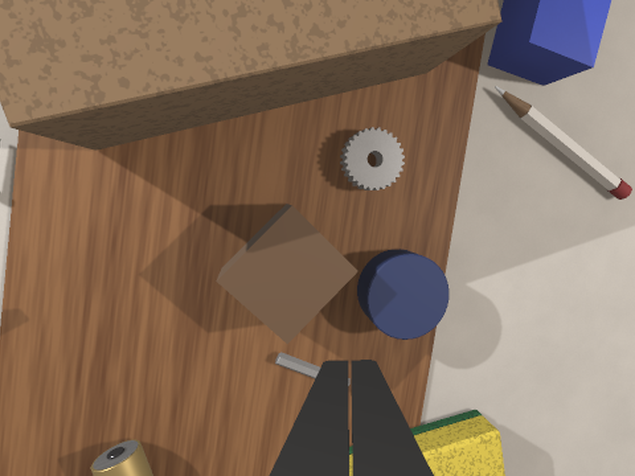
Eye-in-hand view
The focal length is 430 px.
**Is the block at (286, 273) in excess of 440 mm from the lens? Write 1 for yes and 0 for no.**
0

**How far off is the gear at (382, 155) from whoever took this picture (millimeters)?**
~208 mm

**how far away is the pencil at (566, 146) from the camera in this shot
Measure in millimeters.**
~227 mm

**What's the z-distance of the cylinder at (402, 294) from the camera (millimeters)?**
~207 mm

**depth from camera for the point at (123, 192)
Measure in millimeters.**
~205 mm

